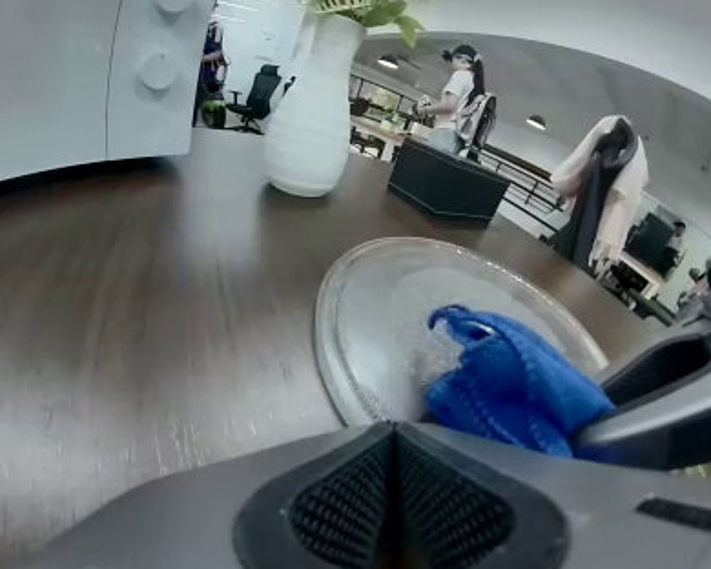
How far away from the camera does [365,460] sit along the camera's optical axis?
0.284 feet

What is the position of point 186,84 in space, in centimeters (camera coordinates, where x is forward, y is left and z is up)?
(24.5, 19.1, 21.7)

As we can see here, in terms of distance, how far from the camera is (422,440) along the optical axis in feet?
0.304

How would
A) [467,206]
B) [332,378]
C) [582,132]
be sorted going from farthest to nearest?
[582,132] → [467,206] → [332,378]

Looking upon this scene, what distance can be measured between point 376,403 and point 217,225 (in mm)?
197

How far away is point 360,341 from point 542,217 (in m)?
2.875

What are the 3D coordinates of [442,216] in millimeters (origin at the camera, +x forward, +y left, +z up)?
(438, -143, 116)

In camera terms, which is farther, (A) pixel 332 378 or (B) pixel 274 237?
(B) pixel 274 237

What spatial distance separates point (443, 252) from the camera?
0.277 meters

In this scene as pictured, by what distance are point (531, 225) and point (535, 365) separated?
290.1 cm

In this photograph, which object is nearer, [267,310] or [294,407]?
[294,407]

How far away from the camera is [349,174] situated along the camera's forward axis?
489mm

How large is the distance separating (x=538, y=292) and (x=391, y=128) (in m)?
2.388

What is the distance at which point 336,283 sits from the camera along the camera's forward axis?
0.624ft

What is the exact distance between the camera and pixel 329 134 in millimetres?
288

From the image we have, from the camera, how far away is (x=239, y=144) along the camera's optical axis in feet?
1.549

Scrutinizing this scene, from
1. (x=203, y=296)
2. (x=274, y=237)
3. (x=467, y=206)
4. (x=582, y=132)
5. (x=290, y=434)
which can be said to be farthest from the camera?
(x=582, y=132)

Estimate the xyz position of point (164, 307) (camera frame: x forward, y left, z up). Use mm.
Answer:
(143, 109, -13)

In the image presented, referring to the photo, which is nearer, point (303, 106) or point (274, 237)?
point (274, 237)

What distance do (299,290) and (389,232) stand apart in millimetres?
162

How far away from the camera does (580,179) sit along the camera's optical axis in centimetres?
63.1

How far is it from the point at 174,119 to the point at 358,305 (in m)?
0.299

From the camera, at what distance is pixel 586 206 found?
51.9 cm
